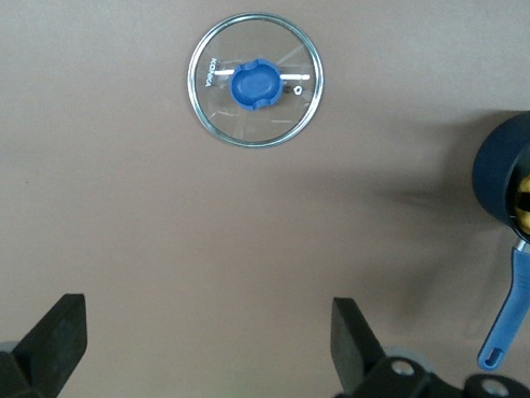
Operator: Is the lid at (255,82) left or right of the gripper, and by how much?
Options: right: 0.033 m | left: 0.033 m
Robot: right: 0.033 m
Operator: how much further forward from the jaw tips to the lid at (255,82)
Options: 1.543 m | 0.345 m | 0.568 m | 0.936 m
Robot: 0.345 m
Operator: How far do you have to raise or lower the gripper, in its own frame, to point straight at the lid at (255,82)?
Options: down: 0.129 m | up: 0.129 m
Robot: up: 0.129 m
